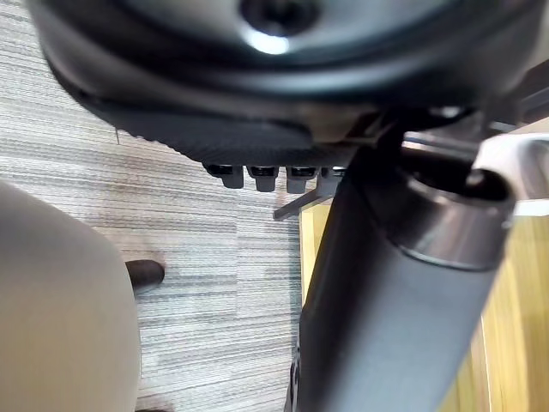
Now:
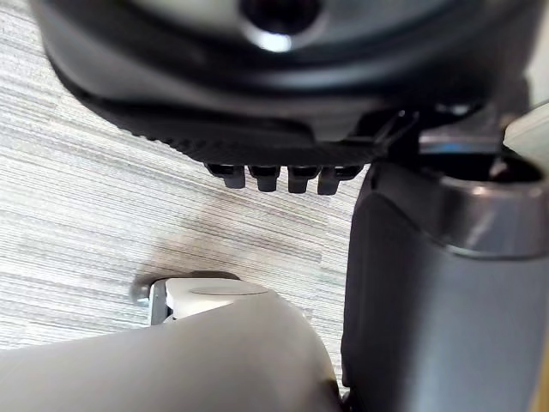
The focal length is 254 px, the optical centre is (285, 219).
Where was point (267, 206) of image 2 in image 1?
[171, 190]
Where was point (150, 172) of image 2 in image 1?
[38, 178]
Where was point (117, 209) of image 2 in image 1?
hidden
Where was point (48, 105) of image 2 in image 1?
out of view
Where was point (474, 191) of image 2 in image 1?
moved
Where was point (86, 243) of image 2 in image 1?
out of view
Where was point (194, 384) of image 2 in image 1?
out of view
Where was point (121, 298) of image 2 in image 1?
hidden
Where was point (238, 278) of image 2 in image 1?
[157, 262]
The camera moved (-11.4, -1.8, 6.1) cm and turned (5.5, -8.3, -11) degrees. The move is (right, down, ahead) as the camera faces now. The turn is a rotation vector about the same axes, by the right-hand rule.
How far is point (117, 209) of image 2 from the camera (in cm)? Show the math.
Match in image 1: hidden, so can't triangulate
Depth ≈ 43.8 cm
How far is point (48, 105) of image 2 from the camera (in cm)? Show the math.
Match in image 1: out of view, so can't triangulate
Depth ≈ 42.4 cm
